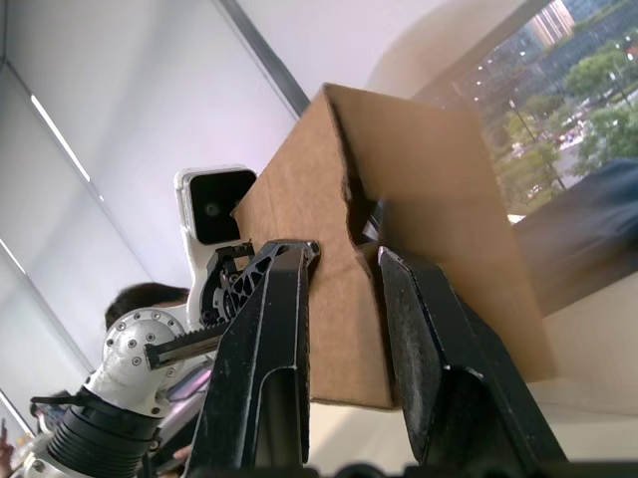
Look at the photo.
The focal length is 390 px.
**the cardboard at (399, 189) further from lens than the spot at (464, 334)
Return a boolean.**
True

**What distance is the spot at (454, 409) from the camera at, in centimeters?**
Roughly 6.2 cm from the viewpoint.

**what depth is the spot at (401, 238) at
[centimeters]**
Maybe 10.7 cm.

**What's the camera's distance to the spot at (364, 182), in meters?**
I'd estimate 0.107 m.

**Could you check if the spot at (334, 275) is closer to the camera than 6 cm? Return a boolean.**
False

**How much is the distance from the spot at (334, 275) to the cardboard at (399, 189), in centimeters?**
They're about 3.1 cm apart.

